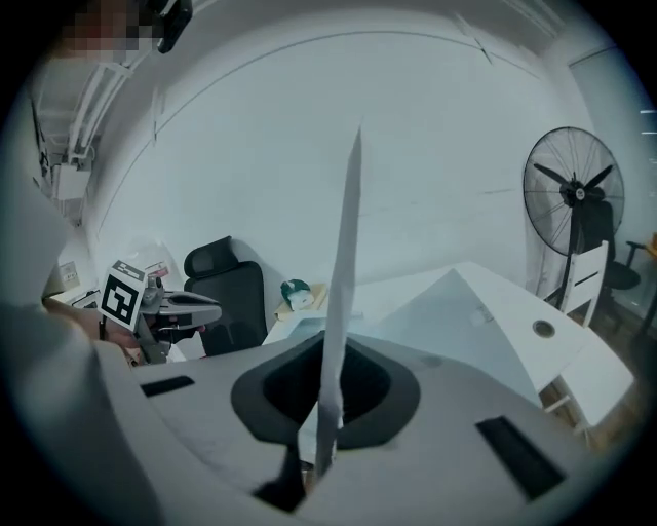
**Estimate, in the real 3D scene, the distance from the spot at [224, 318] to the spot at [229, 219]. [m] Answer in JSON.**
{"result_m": 0.538}

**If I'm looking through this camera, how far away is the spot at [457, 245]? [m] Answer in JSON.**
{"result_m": 0.641}

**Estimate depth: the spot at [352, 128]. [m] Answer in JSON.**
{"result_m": 0.565}

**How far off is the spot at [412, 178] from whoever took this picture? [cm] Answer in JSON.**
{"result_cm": 59.8}

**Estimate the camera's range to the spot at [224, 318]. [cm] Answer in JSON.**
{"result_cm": 71.0}

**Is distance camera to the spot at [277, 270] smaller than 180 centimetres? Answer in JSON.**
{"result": true}

